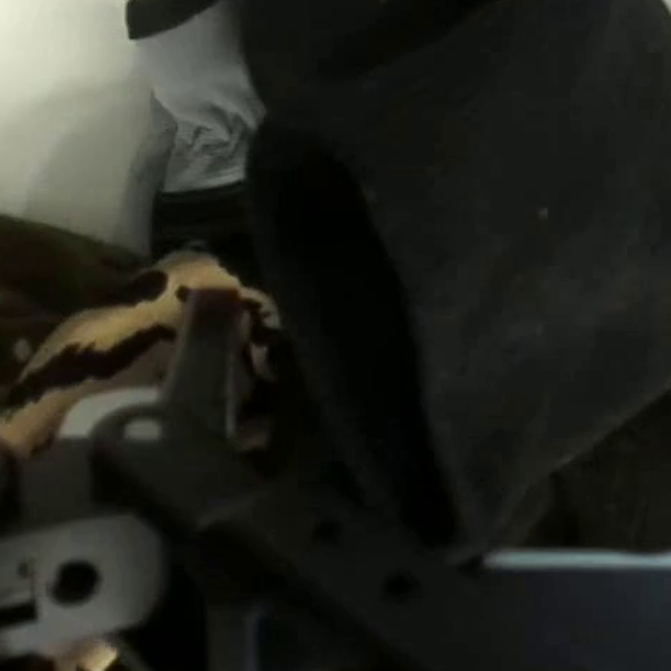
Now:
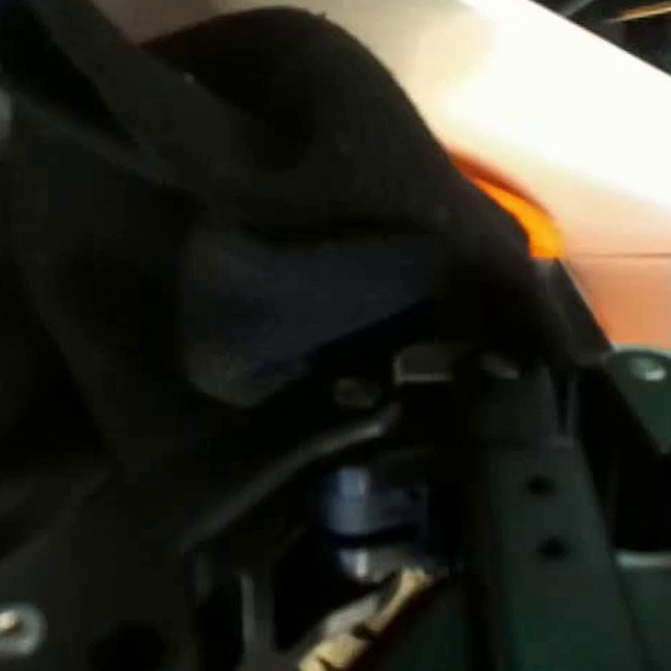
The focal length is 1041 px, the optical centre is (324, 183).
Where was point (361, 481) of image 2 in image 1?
on the gripper
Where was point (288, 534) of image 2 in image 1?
on the gripper
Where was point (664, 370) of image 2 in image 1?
on the gripper
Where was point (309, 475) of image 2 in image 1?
on the gripper
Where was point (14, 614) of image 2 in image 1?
on the gripper
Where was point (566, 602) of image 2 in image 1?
on the gripper
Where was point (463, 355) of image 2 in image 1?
on the gripper
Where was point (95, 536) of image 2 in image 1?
on the gripper
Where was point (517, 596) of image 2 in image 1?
on the gripper
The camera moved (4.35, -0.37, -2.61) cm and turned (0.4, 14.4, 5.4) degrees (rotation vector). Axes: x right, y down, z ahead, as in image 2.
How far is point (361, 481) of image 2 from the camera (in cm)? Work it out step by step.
In image 1: it moves with the camera, so can't triangulate
Depth: about 11.8 cm
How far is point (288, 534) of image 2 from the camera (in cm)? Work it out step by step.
In image 1: it moves with the camera, so can't triangulate
Depth: about 11.4 cm
